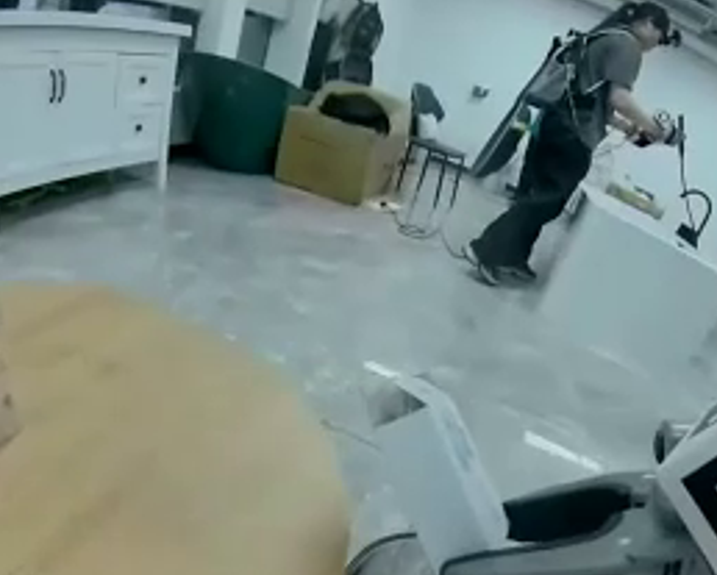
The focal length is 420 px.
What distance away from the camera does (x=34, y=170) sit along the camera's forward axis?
4.709 ft

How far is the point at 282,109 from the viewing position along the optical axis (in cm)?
245.9

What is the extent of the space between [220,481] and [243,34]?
3.743 meters

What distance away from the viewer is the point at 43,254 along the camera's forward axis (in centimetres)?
132.3

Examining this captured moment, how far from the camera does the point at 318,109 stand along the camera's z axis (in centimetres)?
251.1

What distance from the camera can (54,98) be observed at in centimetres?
140.4

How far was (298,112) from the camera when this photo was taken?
2.446m

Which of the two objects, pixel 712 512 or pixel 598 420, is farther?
pixel 598 420

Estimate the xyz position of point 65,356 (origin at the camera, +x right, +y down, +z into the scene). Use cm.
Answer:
(-24.6, 4.6, 31.6)

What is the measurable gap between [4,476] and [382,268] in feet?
5.384

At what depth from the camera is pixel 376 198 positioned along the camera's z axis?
9.070ft

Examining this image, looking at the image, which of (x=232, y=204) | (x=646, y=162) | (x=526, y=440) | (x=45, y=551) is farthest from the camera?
(x=646, y=162)

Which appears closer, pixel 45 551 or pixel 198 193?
pixel 45 551

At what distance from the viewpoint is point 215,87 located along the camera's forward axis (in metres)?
2.280

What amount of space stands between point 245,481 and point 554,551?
0.195m

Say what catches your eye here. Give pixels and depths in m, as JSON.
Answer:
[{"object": "white cabinet", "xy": [51, 109], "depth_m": 1.409}, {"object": "packet", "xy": [429, 465], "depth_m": 0.205}]

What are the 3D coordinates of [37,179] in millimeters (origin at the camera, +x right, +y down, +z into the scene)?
(-1215, -471, 1458)

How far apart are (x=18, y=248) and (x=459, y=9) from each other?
4869 millimetres
